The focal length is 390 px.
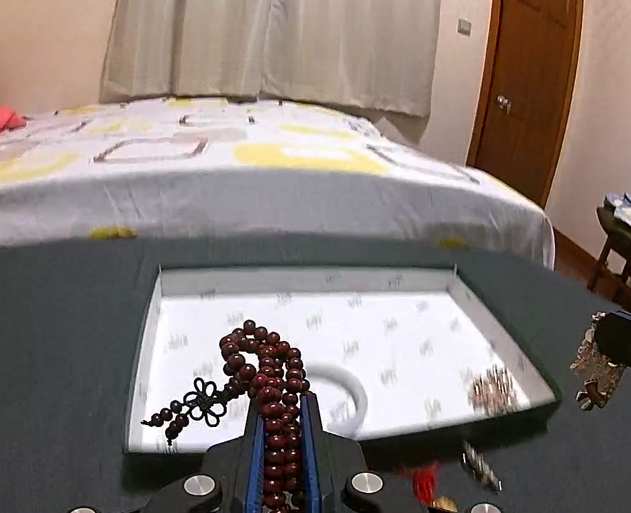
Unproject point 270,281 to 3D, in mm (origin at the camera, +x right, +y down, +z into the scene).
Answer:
(-45, 25, 388)

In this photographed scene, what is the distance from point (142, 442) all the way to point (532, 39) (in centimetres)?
273.8

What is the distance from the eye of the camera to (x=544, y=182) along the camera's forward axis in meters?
2.399

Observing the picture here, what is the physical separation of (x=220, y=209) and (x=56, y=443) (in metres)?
0.424

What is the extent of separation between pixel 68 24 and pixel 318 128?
1.541 m

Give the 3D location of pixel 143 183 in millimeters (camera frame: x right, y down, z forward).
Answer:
(-260, -120, 545)

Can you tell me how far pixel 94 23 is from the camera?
146.6 cm

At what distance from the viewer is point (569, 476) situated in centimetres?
22.0

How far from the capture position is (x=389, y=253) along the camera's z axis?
574 millimetres

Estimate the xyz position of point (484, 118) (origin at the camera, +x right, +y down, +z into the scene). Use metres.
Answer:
(1.030, -0.864, 2.094)

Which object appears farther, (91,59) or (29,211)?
(91,59)

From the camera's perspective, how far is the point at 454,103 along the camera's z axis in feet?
6.735

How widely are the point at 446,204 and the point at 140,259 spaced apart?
0.500 meters

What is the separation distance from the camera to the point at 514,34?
6.096 feet

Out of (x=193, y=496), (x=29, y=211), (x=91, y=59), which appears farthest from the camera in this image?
(x=91, y=59)

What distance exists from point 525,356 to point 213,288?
311mm

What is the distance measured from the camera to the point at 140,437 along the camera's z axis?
0.214 metres

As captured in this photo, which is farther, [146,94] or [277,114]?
[146,94]

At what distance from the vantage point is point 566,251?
2350 mm

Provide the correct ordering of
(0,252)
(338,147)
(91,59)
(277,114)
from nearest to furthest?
(0,252) < (338,147) < (277,114) < (91,59)

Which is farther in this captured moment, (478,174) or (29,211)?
(478,174)

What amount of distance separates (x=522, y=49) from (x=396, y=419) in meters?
2.526

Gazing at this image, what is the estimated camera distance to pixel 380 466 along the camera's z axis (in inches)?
8.78
